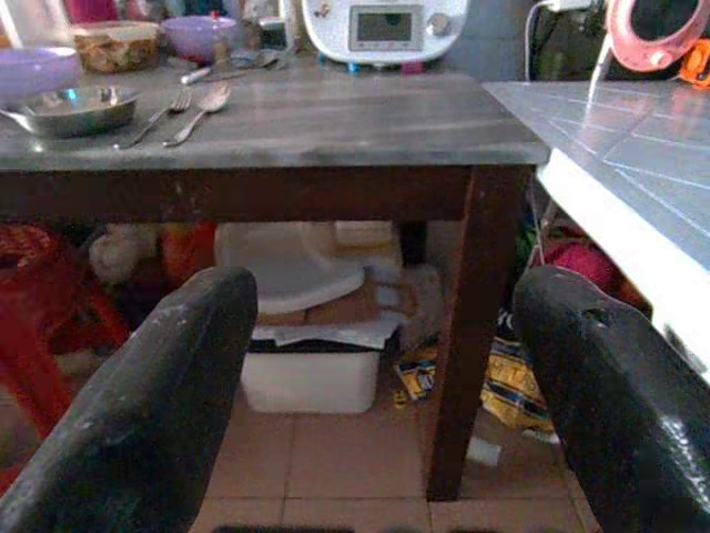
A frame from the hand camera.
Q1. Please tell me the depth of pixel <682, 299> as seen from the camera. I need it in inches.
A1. 10.3

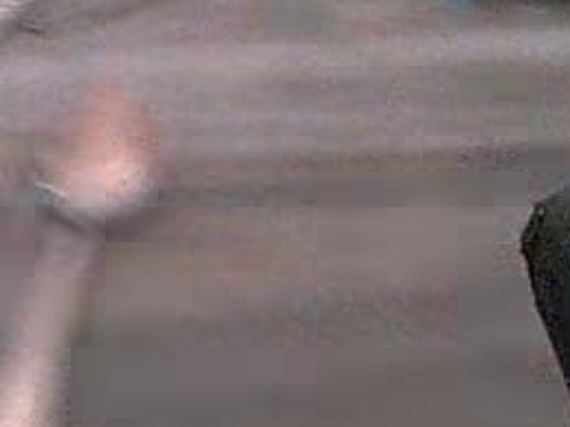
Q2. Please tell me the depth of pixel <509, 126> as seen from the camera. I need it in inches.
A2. 13.9

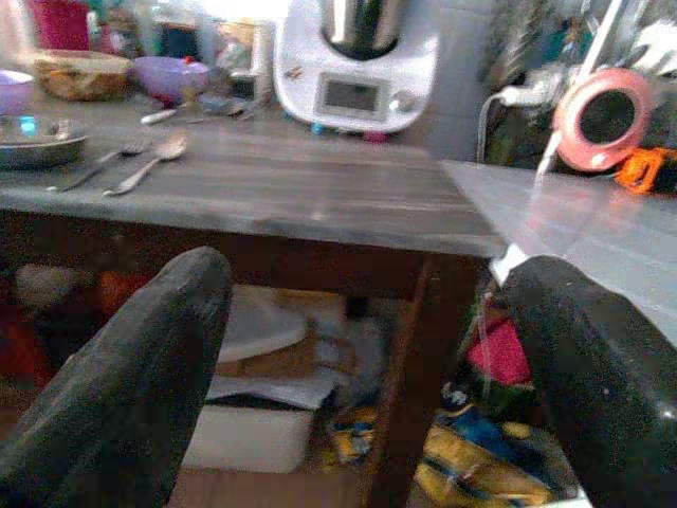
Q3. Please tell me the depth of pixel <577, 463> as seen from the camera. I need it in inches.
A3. 2.9

